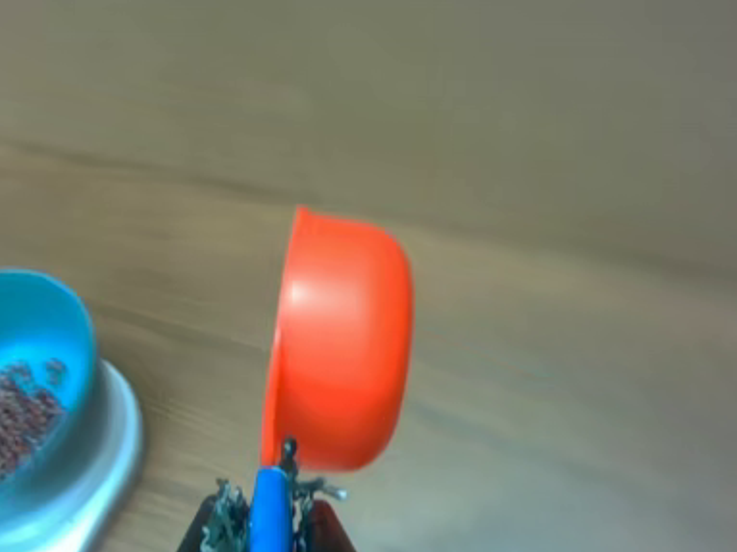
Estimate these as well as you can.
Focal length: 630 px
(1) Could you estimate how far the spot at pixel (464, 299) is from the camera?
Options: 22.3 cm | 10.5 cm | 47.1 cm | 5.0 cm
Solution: 47.1 cm
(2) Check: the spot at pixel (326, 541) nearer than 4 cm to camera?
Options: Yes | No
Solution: No
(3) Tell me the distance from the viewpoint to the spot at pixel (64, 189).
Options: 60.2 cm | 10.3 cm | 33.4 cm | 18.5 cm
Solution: 60.2 cm
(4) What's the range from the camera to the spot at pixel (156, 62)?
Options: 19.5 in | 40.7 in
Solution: 19.5 in
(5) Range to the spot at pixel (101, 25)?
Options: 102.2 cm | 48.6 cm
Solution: 48.6 cm
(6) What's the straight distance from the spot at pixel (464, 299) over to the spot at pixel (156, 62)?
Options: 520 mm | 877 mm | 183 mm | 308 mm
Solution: 308 mm
